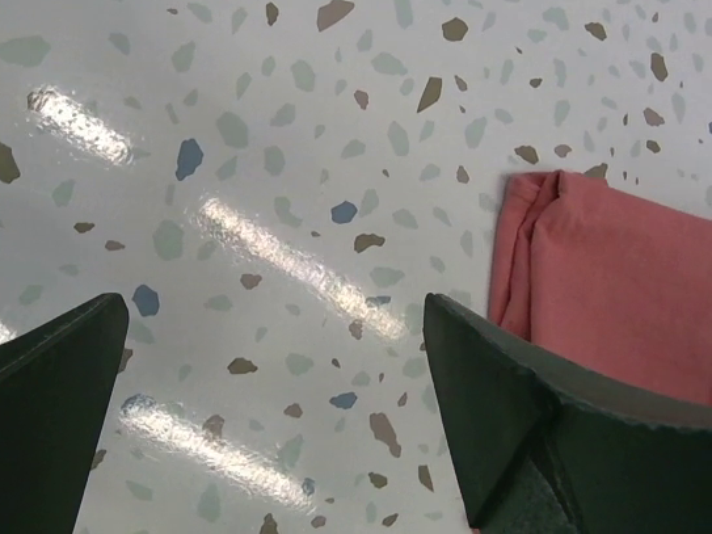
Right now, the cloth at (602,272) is 11 inches from the gripper tips.
